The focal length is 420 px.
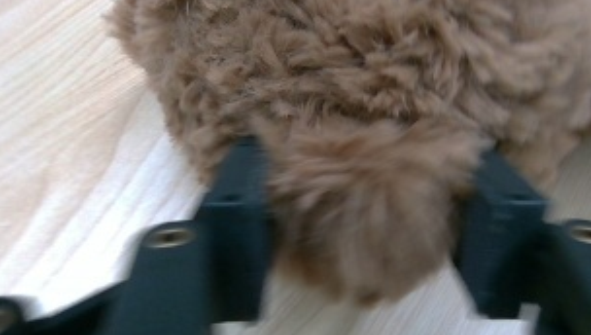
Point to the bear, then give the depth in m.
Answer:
(376, 67), 0.098 m

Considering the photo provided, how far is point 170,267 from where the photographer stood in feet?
0.23

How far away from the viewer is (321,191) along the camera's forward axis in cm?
9.1

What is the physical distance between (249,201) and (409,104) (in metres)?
0.04

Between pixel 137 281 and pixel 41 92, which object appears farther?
pixel 41 92

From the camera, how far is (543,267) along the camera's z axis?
7.3 centimetres

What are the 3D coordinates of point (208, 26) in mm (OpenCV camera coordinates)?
(-23, -38, 116)

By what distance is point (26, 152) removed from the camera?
0.19 metres

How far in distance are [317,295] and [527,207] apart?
3.58 inches

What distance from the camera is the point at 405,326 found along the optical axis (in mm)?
143

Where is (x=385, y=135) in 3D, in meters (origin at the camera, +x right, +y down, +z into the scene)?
(0.021, -0.007, 0.094)

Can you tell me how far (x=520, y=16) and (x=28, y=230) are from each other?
0.18 m

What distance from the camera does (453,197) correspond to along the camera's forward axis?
0.09 meters

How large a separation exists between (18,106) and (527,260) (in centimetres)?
21.7

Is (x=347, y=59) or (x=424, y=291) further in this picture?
(x=424, y=291)

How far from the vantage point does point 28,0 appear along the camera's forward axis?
24.3 centimetres

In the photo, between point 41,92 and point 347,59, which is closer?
point 347,59

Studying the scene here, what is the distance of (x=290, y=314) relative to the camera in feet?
0.48
